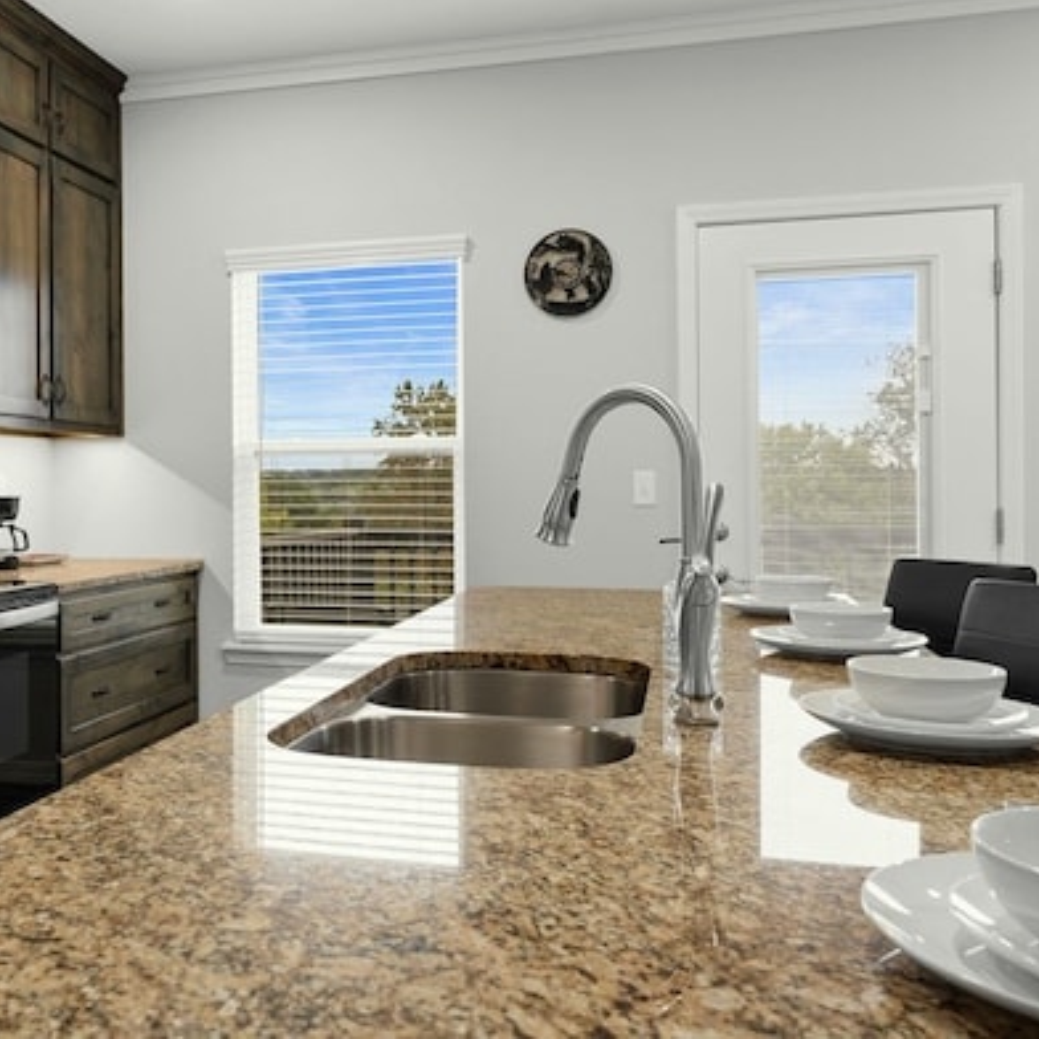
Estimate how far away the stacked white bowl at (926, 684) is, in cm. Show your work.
Opposite edges: (847, 678), (1004, 692)
Real span ≈ 15.6 cm
Span in the image = sqrt((1004 - 847)^2 + (692 - 678)^2) = 158 px
Focal length ≈ 1150 px
Distance = focal length * real span / span in the image = 1150 * 15.6 / 158 = 113.5 cm
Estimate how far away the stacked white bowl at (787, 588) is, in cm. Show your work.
Opposite edges: (750, 588), (834, 587)
Real span ≈ 16.6 cm
Span in the image = sqrt((834 - 750)^2 + (588 - 587)^2) = 84 px
Distance = focal length * real span / span in the image = 1150 * 16.6 / 84 = 227.3 cm
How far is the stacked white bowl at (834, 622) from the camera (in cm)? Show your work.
Opposite edges: (789, 618), (892, 620)
Real span ≈ 15.3 cm
Span in the image = sqrt((892 - 789)^2 + (620 - 618)^2) = 103 px
Distance = focal length * real span / span in the image = 1150 * 15.3 / 103 = 170.8 cm
